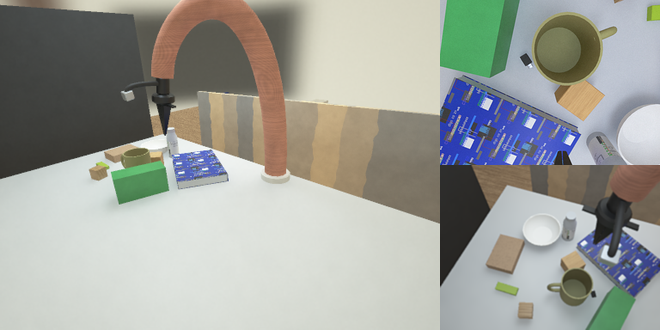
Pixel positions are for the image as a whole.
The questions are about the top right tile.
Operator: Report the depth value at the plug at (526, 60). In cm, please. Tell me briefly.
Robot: Maybe 24.7 centimetres.
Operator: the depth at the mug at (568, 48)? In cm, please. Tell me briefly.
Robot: Around 24.9 centimetres.
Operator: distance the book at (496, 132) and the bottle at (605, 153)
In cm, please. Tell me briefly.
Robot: Roughly 18.2 centimetres.
